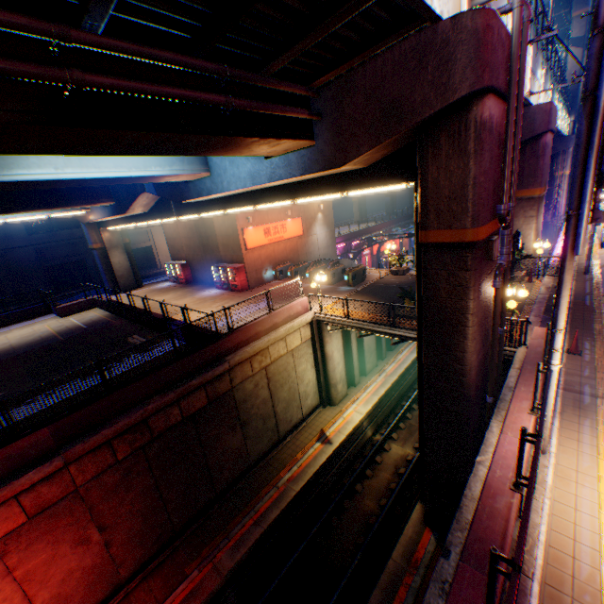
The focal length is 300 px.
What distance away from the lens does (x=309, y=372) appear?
58.3ft

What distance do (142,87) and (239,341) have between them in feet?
34.1

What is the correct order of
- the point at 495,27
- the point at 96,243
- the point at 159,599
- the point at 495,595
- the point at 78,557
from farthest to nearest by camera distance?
the point at 96,243, the point at 159,599, the point at 78,557, the point at 495,27, the point at 495,595

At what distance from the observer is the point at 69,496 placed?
9383 millimetres

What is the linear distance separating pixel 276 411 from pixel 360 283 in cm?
1056

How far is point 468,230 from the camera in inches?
290

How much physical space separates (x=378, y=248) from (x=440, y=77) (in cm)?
3983

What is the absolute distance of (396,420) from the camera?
60.6 ft

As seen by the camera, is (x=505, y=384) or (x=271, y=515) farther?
(x=271, y=515)

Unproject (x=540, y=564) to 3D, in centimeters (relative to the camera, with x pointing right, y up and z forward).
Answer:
(401, -442, 508)

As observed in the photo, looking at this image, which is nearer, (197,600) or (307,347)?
(197,600)

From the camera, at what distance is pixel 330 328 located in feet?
57.4

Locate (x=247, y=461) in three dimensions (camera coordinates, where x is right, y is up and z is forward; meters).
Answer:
(-2.67, -7.83, 14.88)

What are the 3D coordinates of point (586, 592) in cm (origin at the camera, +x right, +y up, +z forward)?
(441, -450, 468)

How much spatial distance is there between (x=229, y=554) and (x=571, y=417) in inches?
489

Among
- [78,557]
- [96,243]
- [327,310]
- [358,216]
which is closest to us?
[78,557]

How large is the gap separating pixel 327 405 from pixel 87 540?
12673 millimetres

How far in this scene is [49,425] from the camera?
29.3 feet

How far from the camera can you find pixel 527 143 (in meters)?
16.6

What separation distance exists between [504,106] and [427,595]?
10.5 metres

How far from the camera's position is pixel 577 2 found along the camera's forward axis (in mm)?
33812

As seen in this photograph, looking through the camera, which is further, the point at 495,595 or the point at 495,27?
the point at 495,27

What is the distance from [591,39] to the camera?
4582 millimetres
